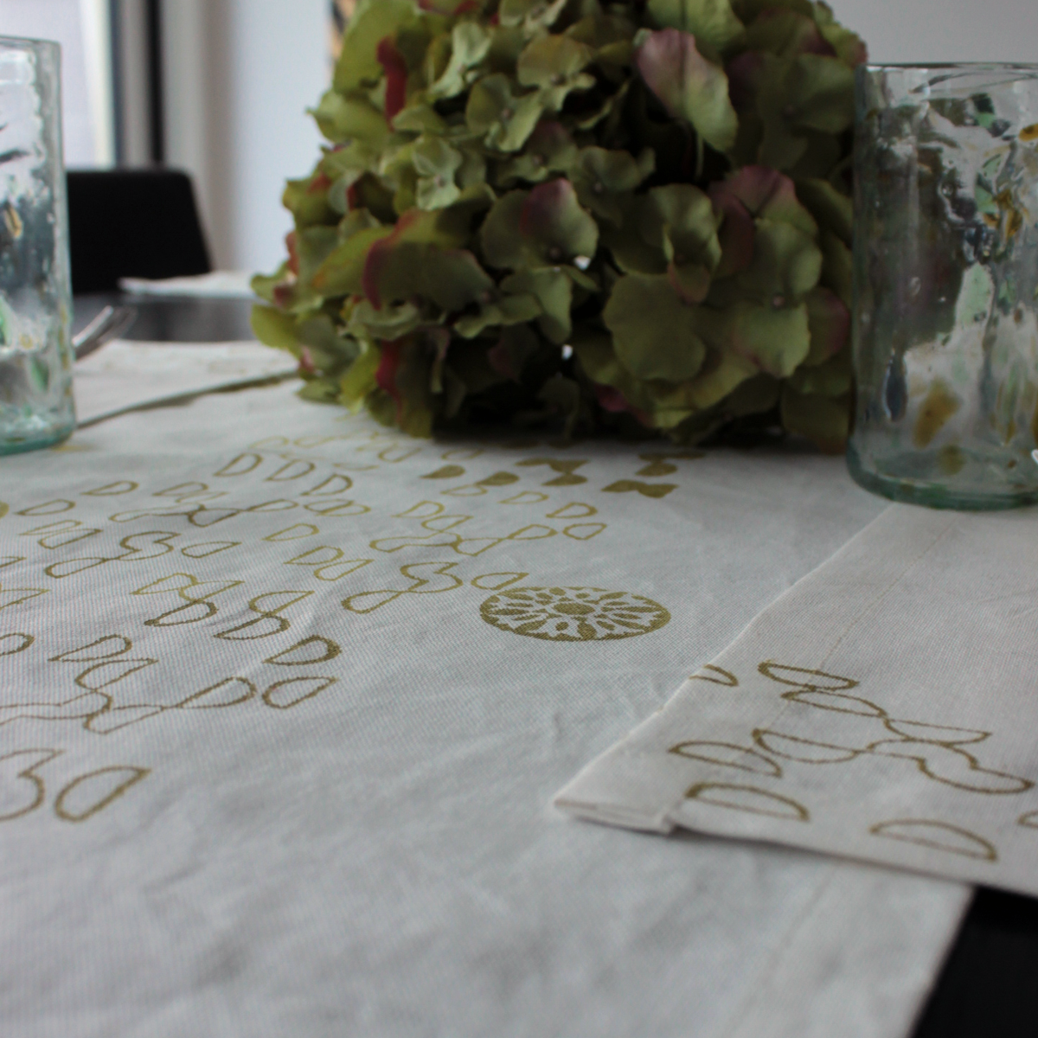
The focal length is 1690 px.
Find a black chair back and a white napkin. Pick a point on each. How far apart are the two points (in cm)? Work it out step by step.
Black chair back: pixel (133, 227), depth ≈ 261.8 cm
White napkin: pixel (168, 374), depth ≈ 153.8 cm
Offset in the image plane ≈ 42.4 cm
Depth offset = 261.8 − 153.8 = 108.0 cm
Distance = √(offset in the image plane² + depth offset²) = √(42.4² + 108.0²) = 116.0 cm
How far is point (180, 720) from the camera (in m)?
0.78
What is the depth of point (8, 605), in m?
0.90
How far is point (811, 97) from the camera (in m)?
1.15
